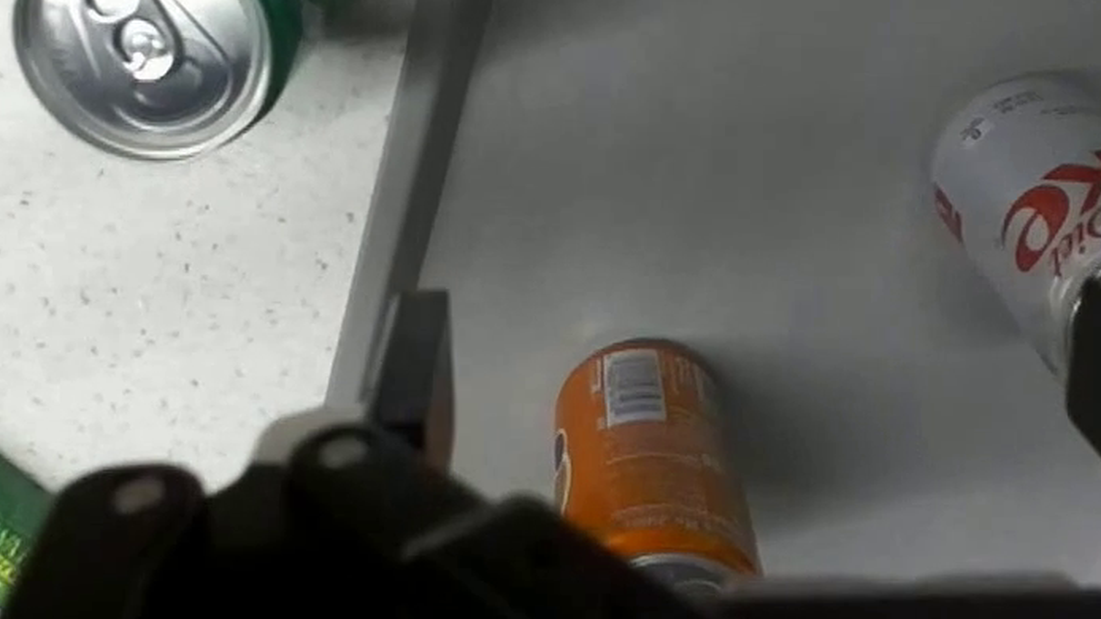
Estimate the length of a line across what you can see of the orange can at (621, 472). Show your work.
Physical size ≈ 5.2 cm
Edges: (554, 486), (725, 452)
Size in pixels = √((725 - 554)² + (486 - 452)²) = 174 px
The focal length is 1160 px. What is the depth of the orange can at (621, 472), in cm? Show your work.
Distance = focal length × physical size / size in pixels = 1160 × 5.2 / 174 = 34.7 cm
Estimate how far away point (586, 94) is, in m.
0.36
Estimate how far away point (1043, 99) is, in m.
0.34
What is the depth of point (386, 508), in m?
0.11
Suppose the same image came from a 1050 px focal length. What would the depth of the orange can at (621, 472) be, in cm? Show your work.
Distance = focal length × physical size / size in pixels = 1050 × 5.2 / 174 = 31.4 cm
